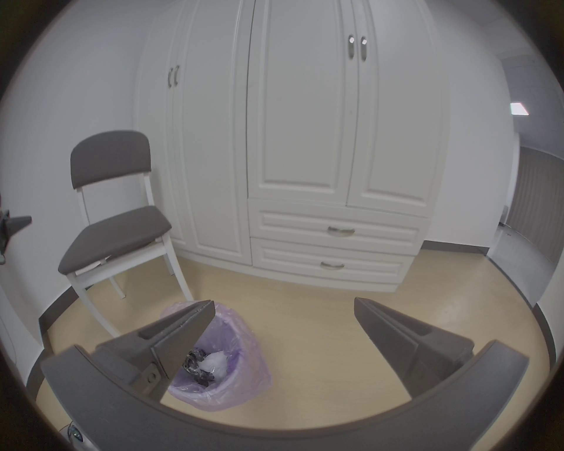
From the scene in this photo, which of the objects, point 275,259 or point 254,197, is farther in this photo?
point 275,259

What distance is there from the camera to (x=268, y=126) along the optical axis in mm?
496

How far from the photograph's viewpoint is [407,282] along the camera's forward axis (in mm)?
741

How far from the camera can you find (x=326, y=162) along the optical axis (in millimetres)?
510

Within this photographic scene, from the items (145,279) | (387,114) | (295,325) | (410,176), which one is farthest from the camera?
(145,279)

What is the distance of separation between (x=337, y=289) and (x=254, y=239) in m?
0.502

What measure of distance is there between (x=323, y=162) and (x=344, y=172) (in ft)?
0.271

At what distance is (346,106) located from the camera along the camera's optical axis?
41.1cm

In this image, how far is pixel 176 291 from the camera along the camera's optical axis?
0.670m

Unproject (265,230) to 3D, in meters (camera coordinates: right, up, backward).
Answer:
(-0.070, -0.022, -0.677)

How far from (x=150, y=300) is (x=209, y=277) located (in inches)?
13.92

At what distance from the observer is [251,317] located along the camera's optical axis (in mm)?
592

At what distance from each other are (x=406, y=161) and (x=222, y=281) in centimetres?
101.2

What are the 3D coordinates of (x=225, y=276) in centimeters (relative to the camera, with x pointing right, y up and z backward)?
(-32.4, -28.9, -81.7)

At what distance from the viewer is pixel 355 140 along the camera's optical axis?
45.4cm

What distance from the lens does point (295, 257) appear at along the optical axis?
707 mm

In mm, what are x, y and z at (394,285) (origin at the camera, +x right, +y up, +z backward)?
(598, -316, -661)

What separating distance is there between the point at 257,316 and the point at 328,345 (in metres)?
0.315

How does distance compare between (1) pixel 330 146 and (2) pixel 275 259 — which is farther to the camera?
(2) pixel 275 259

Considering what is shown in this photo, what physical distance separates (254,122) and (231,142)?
0.122 m

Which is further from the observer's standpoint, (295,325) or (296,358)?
(295,325)

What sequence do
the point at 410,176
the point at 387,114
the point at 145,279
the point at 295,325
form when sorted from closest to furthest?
the point at 387,114 < the point at 410,176 < the point at 295,325 < the point at 145,279

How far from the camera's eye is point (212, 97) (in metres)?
0.473
